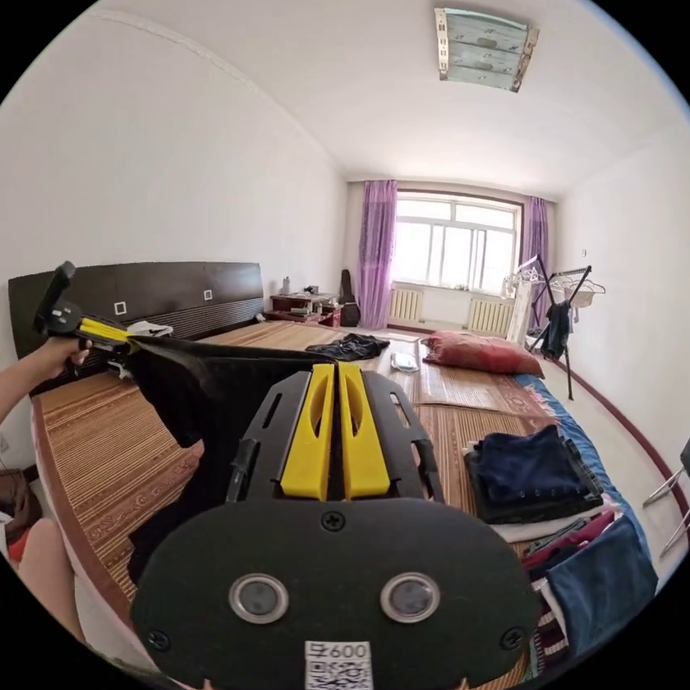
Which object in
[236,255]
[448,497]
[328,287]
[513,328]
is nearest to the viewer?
[448,497]

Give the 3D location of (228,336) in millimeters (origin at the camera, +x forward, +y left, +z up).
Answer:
(1728, 940, 66)

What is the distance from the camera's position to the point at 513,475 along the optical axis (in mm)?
425

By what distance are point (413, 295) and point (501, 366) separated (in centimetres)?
332.0

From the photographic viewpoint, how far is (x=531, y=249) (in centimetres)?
323.4

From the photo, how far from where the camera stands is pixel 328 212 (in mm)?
3496

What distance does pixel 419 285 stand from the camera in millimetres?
4253

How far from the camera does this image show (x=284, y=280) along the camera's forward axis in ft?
8.864

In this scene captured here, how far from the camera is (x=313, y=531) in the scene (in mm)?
43

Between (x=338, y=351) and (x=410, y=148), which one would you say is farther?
(x=410, y=148)

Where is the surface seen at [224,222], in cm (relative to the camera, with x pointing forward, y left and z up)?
(176.0, 109.8, 111.4)

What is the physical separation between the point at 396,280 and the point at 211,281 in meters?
3.480

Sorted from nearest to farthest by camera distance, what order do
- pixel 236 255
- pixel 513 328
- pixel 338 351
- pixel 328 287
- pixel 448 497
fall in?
pixel 448 497
pixel 338 351
pixel 236 255
pixel 513 328
pixel 328 287

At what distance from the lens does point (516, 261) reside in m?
3.541

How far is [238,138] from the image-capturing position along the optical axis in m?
1.516

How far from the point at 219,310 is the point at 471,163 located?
405.3 centimetres

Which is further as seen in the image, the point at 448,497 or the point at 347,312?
the point at 347,312

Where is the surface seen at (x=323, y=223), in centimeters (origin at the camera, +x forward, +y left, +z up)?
(343.5, 35.2, 197.8)

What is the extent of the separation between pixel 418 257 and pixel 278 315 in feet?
10.096

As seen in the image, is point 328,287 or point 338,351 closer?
point 338,351

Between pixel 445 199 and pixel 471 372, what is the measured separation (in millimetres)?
4008

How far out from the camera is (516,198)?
309.7 cm

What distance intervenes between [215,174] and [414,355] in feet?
7.261
